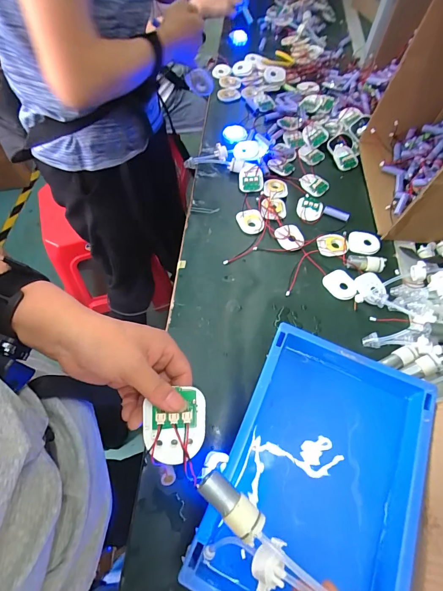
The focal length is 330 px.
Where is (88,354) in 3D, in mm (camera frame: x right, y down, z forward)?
(-98, 44, 243)

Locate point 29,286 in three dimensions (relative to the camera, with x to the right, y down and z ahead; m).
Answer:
(-0.150, -0.007, 0.258)

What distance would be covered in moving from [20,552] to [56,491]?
1.52 inches

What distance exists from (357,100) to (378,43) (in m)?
0.145

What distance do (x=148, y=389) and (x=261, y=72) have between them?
92.9 centimetres

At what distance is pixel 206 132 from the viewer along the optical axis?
0.786 m

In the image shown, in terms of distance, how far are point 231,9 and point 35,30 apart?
687mm

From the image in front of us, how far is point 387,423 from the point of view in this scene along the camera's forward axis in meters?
0.439

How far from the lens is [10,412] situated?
0.219 metres

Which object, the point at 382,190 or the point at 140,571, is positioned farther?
the point at 382,190

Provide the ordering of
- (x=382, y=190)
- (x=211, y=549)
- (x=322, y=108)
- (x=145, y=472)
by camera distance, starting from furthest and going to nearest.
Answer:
(x=322, y=108), (x=382, y=190), (x=145, y=472), (x=211, y=549)

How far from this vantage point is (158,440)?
260 millimetres

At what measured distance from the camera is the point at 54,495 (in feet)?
0.797

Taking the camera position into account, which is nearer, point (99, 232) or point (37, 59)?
point (37, 59)

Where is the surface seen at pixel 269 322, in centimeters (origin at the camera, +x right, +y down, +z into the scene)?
(8.2, 4.6, 55.8)

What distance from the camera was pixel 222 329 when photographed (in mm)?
544

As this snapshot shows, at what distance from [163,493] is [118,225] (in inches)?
18.86

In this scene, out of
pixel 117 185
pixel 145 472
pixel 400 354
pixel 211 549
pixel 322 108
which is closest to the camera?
pixel 211 549

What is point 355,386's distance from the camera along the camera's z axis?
45.4cm

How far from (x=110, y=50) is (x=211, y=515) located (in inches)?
23.57

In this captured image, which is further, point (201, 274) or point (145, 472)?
point (201, 274)

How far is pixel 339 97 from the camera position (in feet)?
2.713

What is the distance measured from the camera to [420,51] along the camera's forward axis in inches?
22.48
